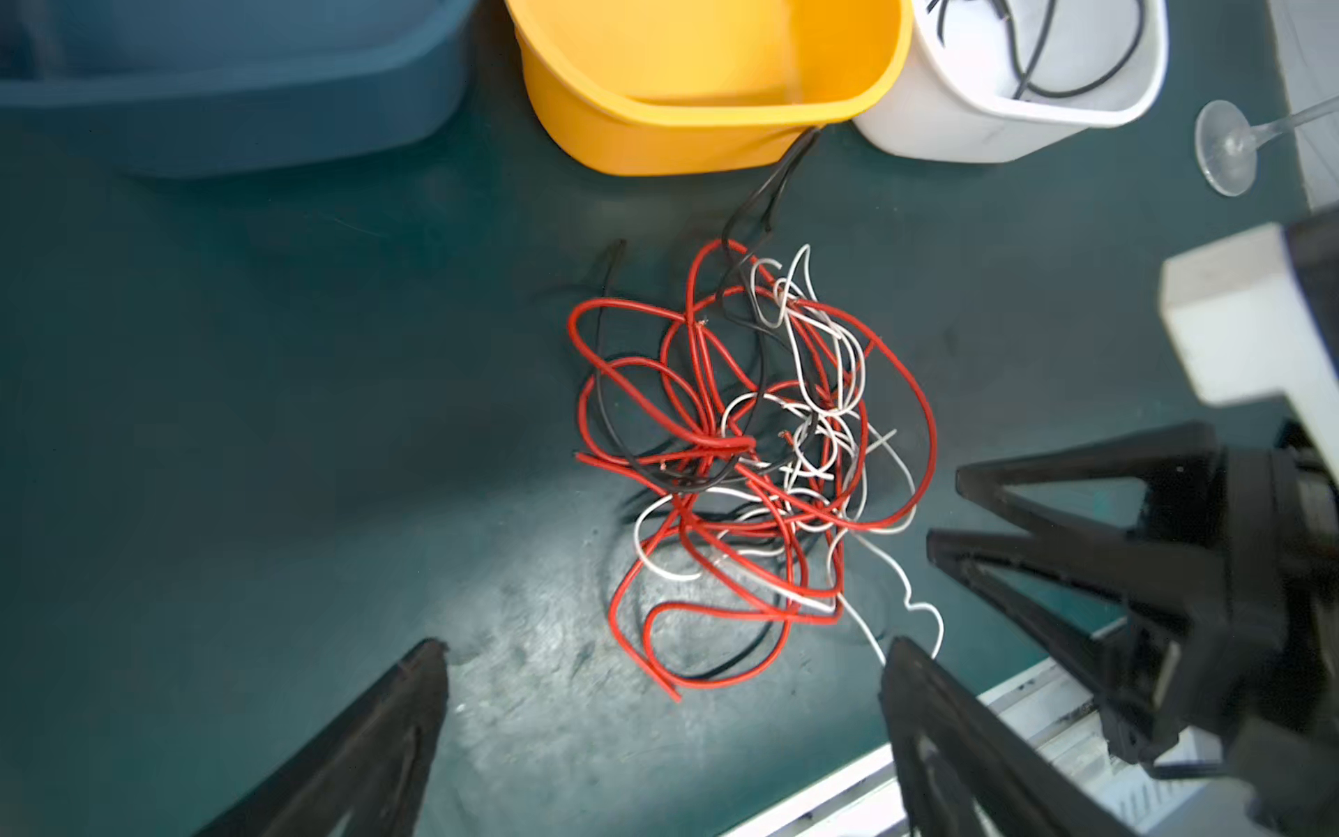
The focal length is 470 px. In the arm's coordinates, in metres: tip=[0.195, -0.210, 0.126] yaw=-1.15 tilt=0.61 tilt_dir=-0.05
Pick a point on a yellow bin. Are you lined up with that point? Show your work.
Yellow bin: pixel (667, 85)
Where the gripper would land if lowered straight down: (583, 546)
Error right in the picture ≈ 0.039 m
Error up in the picture ≈ 0.204 m
Picture right, in the arm's axes = (cos(yaw), sin(yaw)) = (cos(-1.15), sin(-1.15)) = (0.408, -0.913)
Picture up, in the arm's axes = (-sin(yaw), cos(yaw)) = (0.913, 0.408)
Move = error right * picture right + error up * picture up = 0.039 * (0.408, -0.913) + 0.204 * (0.913, 0.408) = (0.202, 0.048) m
Target = tip + move = (0.195, -0.210) + (0.202, 0.048) = (0.397, -0.162) m
Distance to move = sqrt(0.202^2 + 0.048^2) = 0.208 m
Lined up (within 0.02 m)? 0.208 >= 0.02, so no
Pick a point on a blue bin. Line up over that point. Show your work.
Blue bin: pixel (318, 106)
Where the gripper would land if lowered straight down: (583, 546)
Error right in the picture ≈ -0.087 m
Error up in the picture ≈ 0.140 m
Picture right, in the arm's axes = (cos(yaw), sin(yaw)) = (cos(-1.15), sin(-1.15)) = (0.408, -0.913)
Picture up, in the arm's axes = (-sin(yaw), cos(yaw)) = (0.913, 0.408)
Move = error right * picture right + error up * picture up = -0.087 * (0.408, -0.913) + 0.140 * (0.913, 0.408) = (0.092, 0.137) m
Target = tip + move = (0.195, -0.210) + (0.092, 0.137) = (0.287, -0.073) m
Distance to move = sqrt(0.092^2 + 0.137^2) = 0.165 m
Lined up before the move (within 0.02 m)? 0.165 >= 0.02, so no
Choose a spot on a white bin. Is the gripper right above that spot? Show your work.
White bin: pixel (946, 114)
Where the gripper would land if lowered straight down: (583, 546)
Error right in the picture ≈ 0.156 m
Error up in the picture ≈ 0.181 m
Picture right, in the arm's axes = (cos(yaw), sin(yaw)) = (cos(-1.15), sin(-1.15)) = (0.408, -0.913)
Picture up, in the arm's axes = (-sin(yaw), cos(yaw)) = (0.913, 0.408)
Move = error right * picture right + error up * picture up = 0.156 * (0.408, -0.913) + 0.181 * (0.913, 0.408) = (0.229, -0.069) m
Target = tip + move = (0.195, -0.210) + (0.229, -0.069) = (0.424, -0.279) m
Distance to move = sqrt(0.229^2 + (-0.069)^2) = 0.239 m
Lined up (within 0.02 m)? 0.239 >= 0.02, so no
